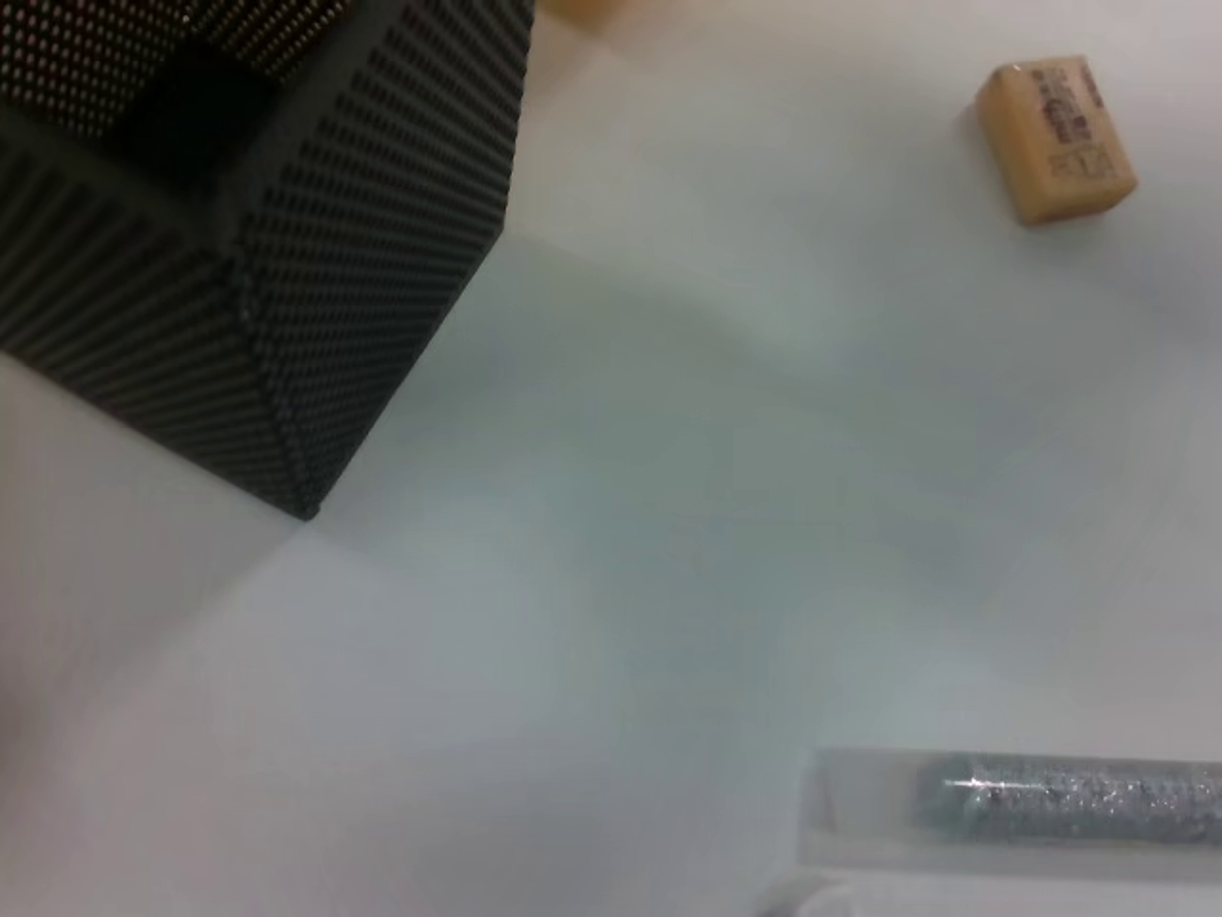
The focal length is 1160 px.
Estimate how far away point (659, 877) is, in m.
0.197
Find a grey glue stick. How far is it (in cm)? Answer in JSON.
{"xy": [1070, 799], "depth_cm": 20.2}
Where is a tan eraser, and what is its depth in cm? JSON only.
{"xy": [1054, 140], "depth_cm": 24.3}
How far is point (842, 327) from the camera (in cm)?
23.6
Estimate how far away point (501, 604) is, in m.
0.208
